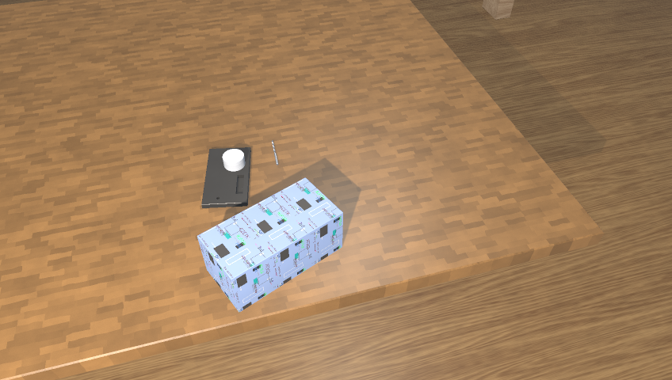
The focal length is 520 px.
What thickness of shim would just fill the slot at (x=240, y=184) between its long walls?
1.1 centimetres

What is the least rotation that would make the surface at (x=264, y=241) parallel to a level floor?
0°

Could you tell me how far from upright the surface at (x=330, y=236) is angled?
0°

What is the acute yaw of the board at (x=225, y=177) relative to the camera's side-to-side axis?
86°

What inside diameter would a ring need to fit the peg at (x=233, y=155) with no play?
3.5 centimetres

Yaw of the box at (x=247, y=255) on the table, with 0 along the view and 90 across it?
51°

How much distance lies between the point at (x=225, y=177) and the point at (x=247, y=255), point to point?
22.7 centimetres

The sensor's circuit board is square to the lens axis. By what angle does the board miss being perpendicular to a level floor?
46°

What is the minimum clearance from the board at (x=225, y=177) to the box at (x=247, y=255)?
6.8 centimetres

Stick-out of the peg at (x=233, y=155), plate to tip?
1.8 centimetres

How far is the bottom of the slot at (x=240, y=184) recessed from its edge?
0.7 centimetres

